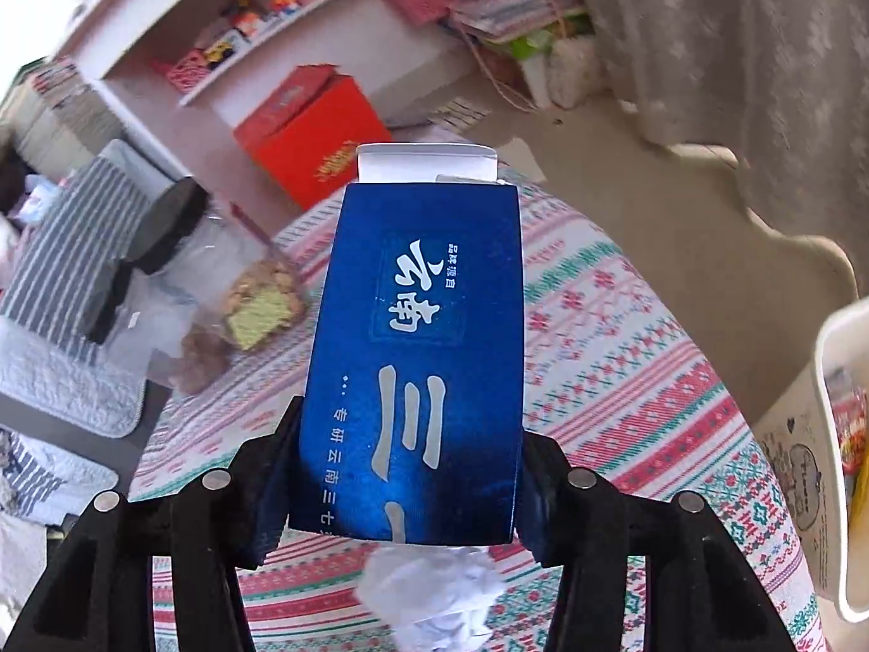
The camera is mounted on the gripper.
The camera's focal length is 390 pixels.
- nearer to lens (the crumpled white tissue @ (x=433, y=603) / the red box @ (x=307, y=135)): crumpled white tissue
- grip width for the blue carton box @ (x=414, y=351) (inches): 2.1
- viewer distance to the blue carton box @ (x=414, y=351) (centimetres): 9.6
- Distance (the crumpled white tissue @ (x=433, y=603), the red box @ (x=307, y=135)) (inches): 30.5
